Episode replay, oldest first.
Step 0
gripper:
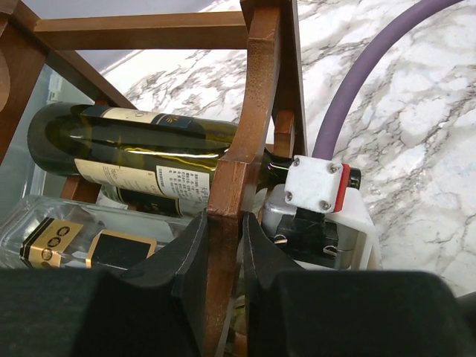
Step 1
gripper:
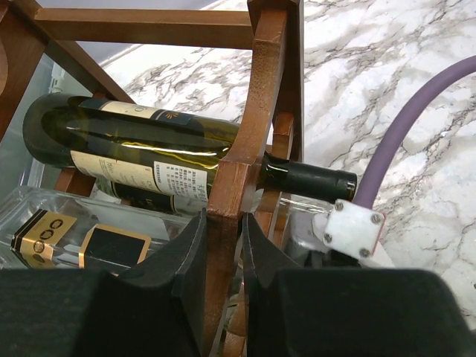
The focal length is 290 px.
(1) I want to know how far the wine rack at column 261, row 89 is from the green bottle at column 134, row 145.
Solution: 12.8 centimeters
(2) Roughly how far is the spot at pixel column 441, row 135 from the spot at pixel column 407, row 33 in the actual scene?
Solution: 17.0 centimeters
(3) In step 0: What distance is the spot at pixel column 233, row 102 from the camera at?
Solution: 45.8 centimeters
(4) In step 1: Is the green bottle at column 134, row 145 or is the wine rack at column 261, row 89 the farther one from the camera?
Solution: The green bottle
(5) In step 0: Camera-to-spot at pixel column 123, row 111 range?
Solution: 25.6 centimeters
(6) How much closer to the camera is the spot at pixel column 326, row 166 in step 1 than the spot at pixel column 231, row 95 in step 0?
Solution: 6.8 centimeters
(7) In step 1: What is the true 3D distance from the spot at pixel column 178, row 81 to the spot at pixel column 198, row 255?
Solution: 45.5 centimeters
